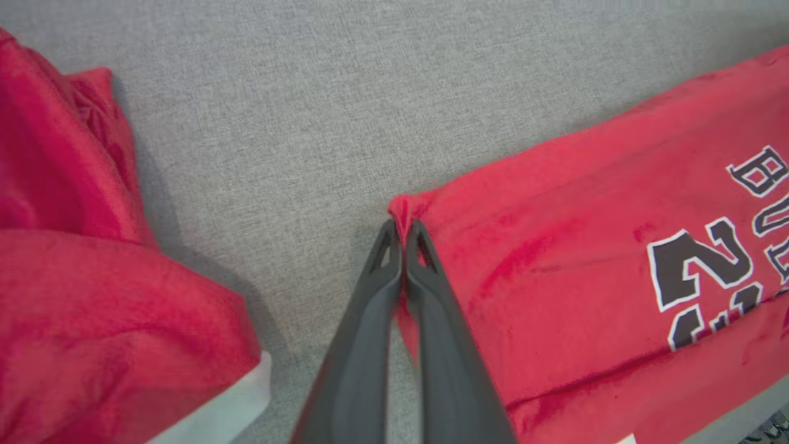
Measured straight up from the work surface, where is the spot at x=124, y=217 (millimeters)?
29 mm.
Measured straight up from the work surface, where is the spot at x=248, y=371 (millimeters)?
33 mm.
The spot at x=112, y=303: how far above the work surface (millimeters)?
41 mm.
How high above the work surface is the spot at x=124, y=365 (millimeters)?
46 mm.
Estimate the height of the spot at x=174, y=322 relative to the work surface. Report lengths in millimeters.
36 mm.
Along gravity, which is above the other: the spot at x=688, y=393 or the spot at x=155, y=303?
The spot at x=155, y=303.
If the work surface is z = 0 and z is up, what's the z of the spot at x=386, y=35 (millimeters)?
0 mm.
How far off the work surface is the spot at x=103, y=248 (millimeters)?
37 mm.
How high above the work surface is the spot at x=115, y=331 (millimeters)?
43 mm.
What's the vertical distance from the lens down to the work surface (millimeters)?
148 mm.
